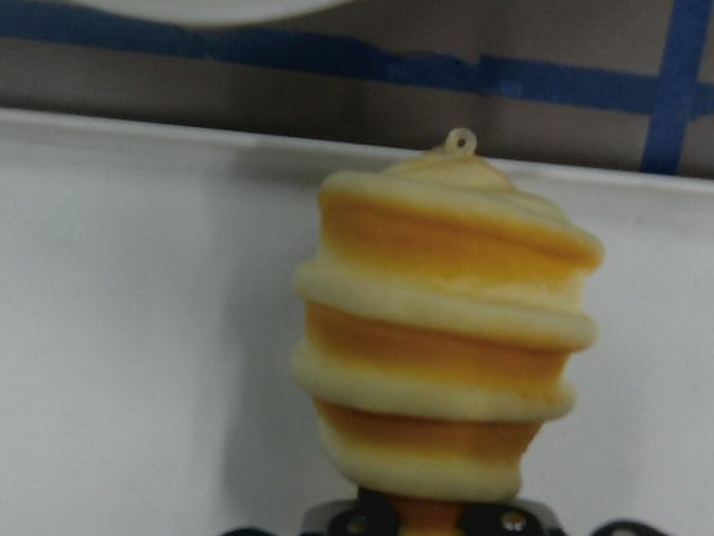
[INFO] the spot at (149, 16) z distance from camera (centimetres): 13
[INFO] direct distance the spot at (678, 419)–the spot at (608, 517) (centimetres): 4
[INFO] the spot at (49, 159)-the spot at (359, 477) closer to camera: spot at (359, 477)
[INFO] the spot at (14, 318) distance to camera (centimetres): 18
